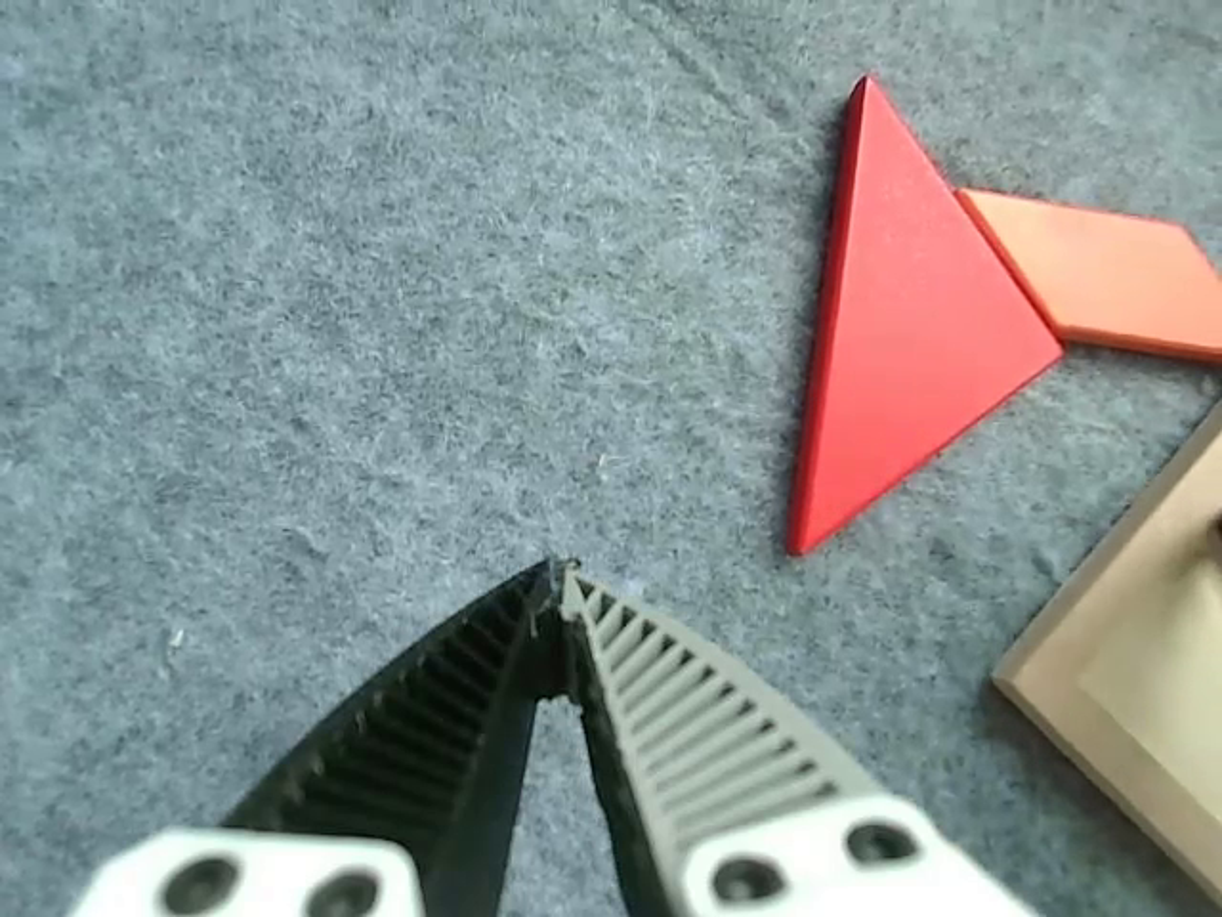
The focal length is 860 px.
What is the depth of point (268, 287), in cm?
16.4
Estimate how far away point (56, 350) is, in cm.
15.9
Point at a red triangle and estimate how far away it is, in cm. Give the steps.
Pixel: (930, 335)
Opposite edges: (820, 313), (1061, 348)
Size in pixels = √((1061 − 820)² + (348 − 313)²) = 244 px
Physical size ≈ 4.8 cm
Distance from the camera = focal length × physical size / size in pixels = 860 × 4.8 / 244 = 16.9 cm
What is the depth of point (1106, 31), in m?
0.186
